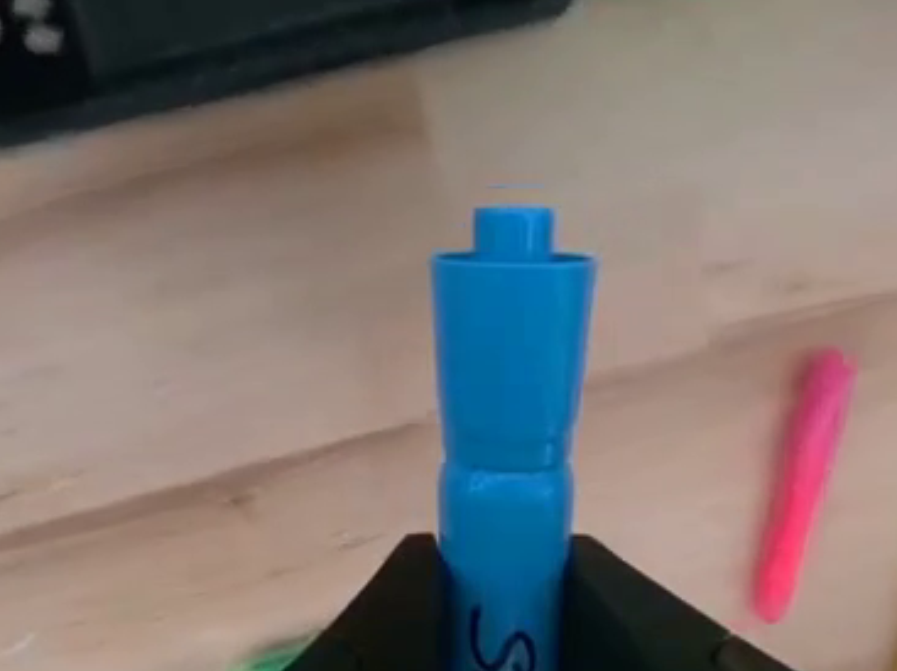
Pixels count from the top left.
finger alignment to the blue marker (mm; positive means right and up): -3, +20
